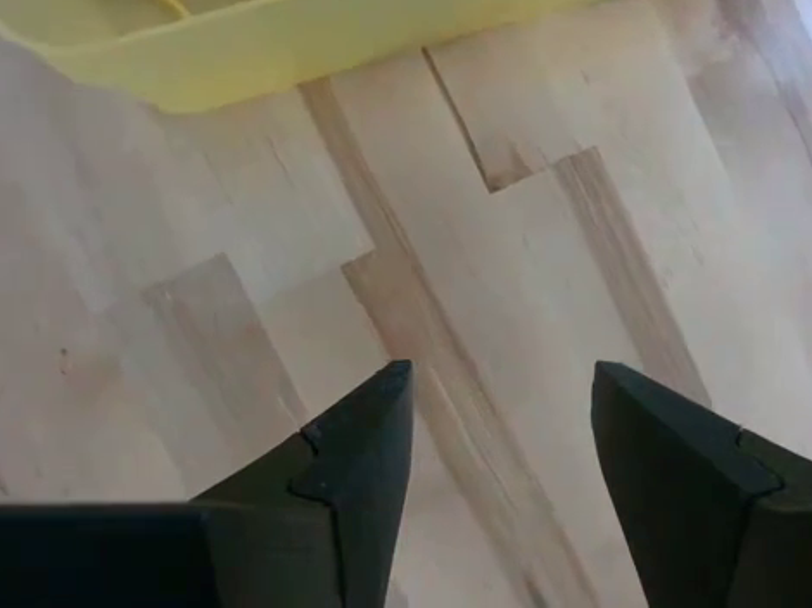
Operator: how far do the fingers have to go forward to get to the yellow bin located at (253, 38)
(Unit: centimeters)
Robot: 5.3 centimeters
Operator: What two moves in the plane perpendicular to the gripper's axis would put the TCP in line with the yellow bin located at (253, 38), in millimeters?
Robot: left: 61 millimeters; up: 67 millimeters
